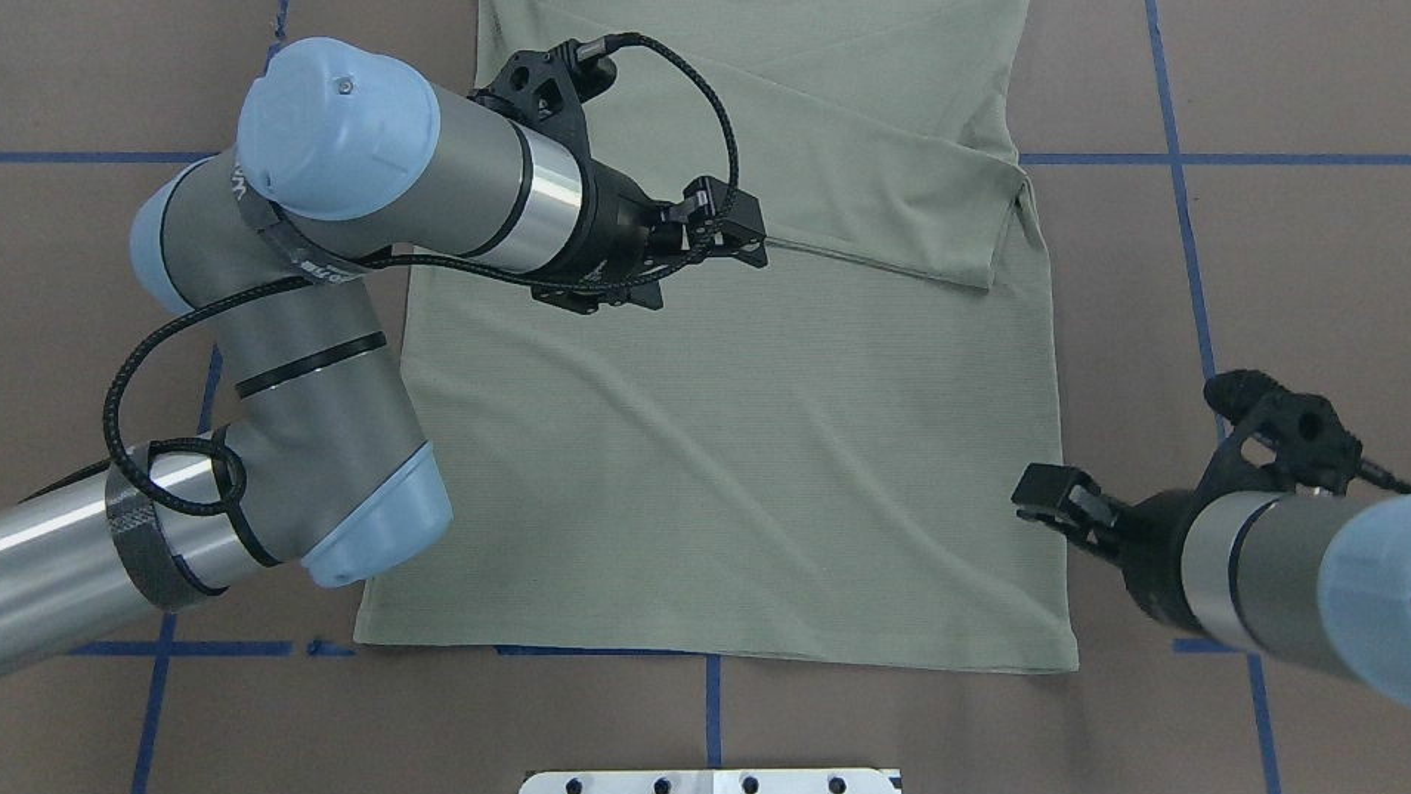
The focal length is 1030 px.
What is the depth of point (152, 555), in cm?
47.7
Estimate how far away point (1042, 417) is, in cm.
81.7
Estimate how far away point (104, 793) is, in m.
0.714
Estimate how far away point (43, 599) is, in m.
0.468
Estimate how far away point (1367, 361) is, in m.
0.838
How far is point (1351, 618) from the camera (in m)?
0.400
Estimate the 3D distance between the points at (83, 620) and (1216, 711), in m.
0.715
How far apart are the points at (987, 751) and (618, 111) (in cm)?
58.5
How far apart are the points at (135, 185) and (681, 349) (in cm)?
49.7
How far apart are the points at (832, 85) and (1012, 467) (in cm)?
36.6
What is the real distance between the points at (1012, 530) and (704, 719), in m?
0.269
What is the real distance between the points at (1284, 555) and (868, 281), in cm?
45.3
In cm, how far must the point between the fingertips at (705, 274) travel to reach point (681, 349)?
14.9
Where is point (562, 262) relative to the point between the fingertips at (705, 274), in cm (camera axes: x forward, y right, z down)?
-14.9, -7.1, -0.5
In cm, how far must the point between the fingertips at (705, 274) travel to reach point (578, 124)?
17.1
